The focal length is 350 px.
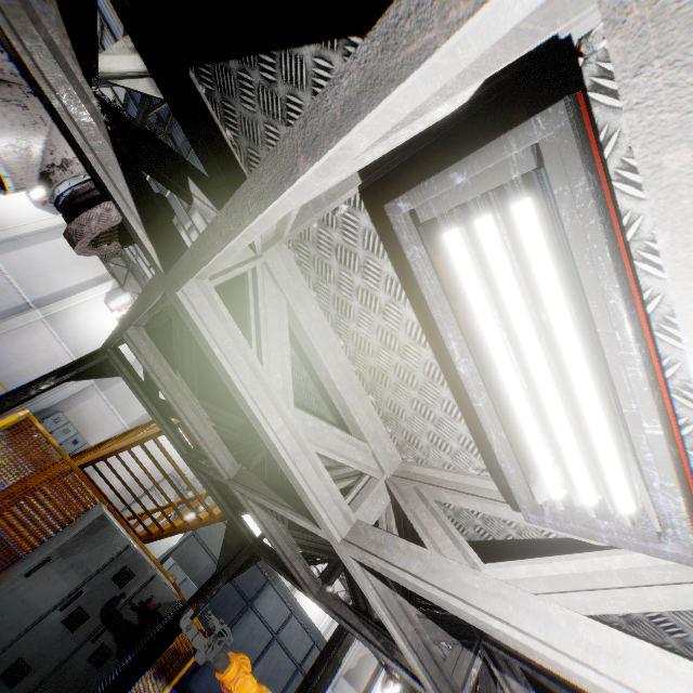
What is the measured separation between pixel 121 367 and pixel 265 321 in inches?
160

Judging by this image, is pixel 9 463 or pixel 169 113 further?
pixel 169 113

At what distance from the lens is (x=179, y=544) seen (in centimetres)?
1240

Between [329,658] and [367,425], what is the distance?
405 inches

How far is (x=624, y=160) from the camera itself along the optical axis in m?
1.08

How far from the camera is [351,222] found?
1.89 meters

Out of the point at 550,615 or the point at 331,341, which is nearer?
the point at 550,615

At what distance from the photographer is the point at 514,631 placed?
4.75 ft

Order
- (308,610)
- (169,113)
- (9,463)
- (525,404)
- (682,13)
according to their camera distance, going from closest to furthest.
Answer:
(682,13), (525,404), (9,463), (169,113), (308,610)

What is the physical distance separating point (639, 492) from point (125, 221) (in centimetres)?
259

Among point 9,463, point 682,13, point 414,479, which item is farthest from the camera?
point 9,463

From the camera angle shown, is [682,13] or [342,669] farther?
[342,669]

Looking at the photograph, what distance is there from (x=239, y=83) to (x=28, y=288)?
22.5 metres

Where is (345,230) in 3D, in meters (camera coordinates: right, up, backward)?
(0.00, 0.65, -1.94)

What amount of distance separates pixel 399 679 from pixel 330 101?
129ft

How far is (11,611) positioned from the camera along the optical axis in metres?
4.63

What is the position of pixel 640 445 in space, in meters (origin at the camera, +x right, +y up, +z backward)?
(1.03, -0.35, -1.22)

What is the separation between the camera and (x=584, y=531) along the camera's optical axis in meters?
1.46

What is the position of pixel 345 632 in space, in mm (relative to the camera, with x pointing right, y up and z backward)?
(-15, -8059, -9750)

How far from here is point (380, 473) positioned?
269cm

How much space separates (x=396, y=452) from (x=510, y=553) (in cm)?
107

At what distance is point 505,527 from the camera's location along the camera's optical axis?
2.42 metres

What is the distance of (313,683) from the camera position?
8977 mm
